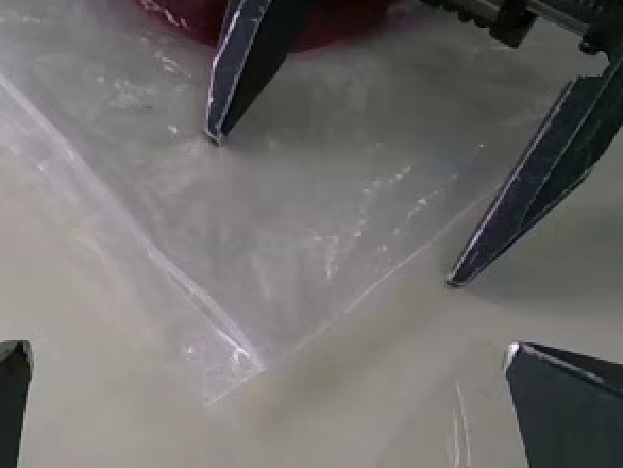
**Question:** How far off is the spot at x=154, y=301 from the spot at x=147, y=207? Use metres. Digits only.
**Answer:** 0.023

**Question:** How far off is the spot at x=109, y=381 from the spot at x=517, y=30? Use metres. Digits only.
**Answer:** 0.129

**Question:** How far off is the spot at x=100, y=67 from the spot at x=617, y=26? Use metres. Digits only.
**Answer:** 0.119

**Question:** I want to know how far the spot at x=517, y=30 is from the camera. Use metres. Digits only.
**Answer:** 0.216

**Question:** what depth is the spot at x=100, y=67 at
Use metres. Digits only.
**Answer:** 0.211

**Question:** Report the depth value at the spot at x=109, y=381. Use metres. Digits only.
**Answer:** 0.172

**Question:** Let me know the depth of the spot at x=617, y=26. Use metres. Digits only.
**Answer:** 0.197

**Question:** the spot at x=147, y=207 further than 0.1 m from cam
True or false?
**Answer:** true

